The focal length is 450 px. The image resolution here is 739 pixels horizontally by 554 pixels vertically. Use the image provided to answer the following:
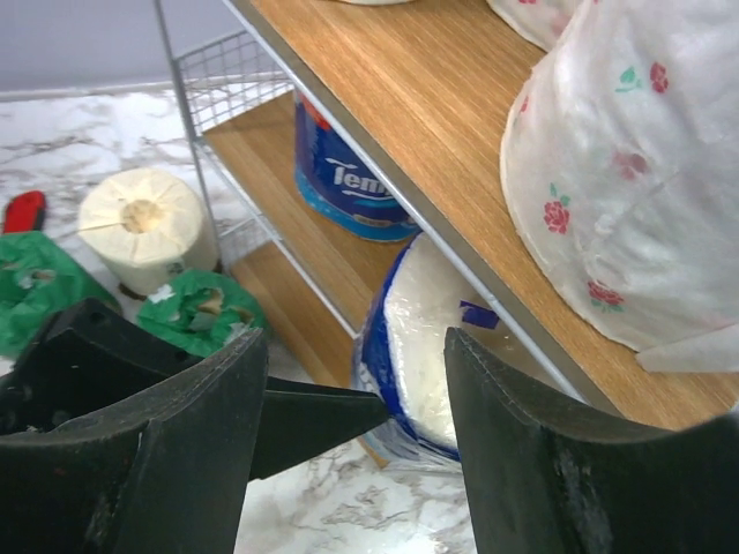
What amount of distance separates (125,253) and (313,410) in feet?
1.08

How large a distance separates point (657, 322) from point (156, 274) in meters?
0.44

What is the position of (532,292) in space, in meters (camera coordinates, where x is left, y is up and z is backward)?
(-0.047, -0.004, -0.133)

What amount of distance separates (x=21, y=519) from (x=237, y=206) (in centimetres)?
56.4

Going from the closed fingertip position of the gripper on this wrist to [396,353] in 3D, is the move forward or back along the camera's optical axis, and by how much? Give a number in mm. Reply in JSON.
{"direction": "forward", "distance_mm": 33}

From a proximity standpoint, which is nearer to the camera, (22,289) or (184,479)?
(184,479)

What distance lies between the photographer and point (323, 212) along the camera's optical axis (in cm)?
30.4

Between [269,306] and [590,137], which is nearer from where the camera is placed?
[590,137]

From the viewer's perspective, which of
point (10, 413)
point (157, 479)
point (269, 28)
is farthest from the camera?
point (269, 28)

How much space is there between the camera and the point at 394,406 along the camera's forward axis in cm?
18.0

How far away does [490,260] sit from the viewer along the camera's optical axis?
0.440ft

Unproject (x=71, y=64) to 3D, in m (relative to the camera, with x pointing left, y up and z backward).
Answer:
(0.394, 0.282, -0.586)

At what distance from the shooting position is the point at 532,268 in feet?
0.45

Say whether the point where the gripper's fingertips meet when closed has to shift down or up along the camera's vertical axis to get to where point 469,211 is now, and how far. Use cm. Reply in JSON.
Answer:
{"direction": "up", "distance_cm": 4.0}

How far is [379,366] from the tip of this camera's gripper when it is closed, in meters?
0.04

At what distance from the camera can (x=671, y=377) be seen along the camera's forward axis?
0.13 metres

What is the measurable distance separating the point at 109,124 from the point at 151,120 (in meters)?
0.05

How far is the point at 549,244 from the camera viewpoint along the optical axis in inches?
4.95

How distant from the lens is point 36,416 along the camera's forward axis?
0.435 feet

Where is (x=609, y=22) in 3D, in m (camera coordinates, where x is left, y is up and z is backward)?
(-0.050, 0.055, -0.095)

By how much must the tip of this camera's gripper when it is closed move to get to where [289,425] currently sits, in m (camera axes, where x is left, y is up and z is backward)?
(0.027, -0.038, -0.029)

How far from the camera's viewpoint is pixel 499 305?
0.14 m

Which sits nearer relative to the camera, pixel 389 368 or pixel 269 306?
pixel 389 368

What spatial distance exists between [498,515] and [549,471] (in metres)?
0.03

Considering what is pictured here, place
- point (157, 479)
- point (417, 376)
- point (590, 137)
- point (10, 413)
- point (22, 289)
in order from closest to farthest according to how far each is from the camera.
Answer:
point (157, 479), point (590, 137), point (10, 413), point (417, 376), point (22, 289)

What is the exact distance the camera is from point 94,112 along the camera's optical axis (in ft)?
1.97

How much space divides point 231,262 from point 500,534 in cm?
49.8
